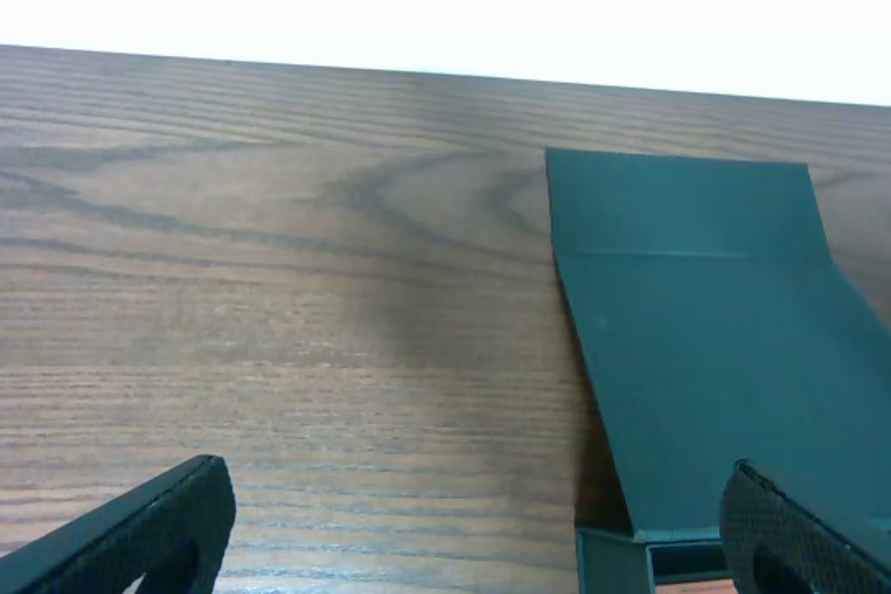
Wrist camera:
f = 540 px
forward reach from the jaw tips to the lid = 17.6 cm.
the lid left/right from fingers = Right by 15.2 cm.
